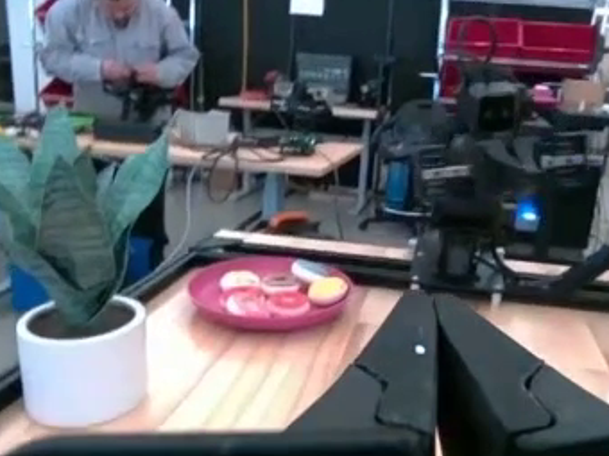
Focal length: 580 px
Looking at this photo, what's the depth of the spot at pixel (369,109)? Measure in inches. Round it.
It's 147 inches away.
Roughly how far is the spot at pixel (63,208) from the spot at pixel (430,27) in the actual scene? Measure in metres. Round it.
That's roughly 4.09 metres.
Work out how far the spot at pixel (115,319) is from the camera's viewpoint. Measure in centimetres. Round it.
Estimated at 52 centimetres.
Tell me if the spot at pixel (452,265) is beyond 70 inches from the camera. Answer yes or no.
No
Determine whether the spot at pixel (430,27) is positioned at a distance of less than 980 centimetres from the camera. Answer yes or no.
Yes
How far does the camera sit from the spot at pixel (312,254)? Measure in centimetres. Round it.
Somewhere near 86 centimetres.
